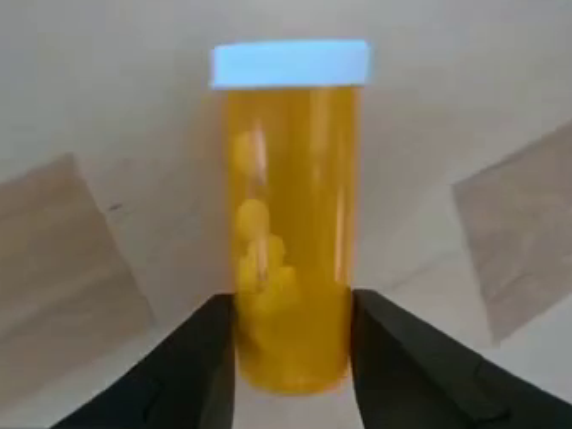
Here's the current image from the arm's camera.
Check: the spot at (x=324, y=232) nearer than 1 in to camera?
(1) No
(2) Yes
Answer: 1
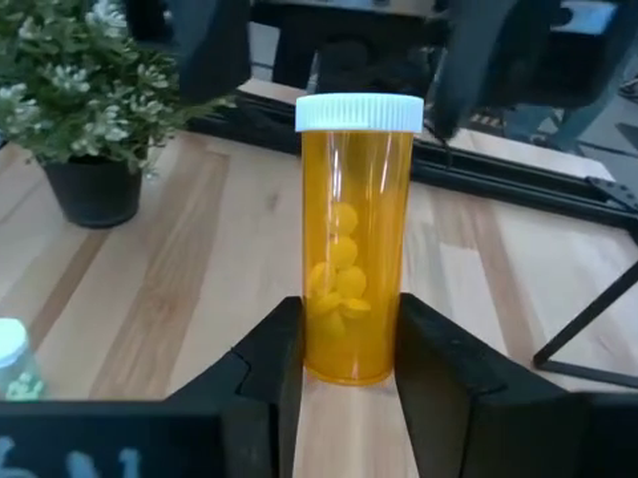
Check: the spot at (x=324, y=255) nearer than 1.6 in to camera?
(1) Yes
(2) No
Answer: 2
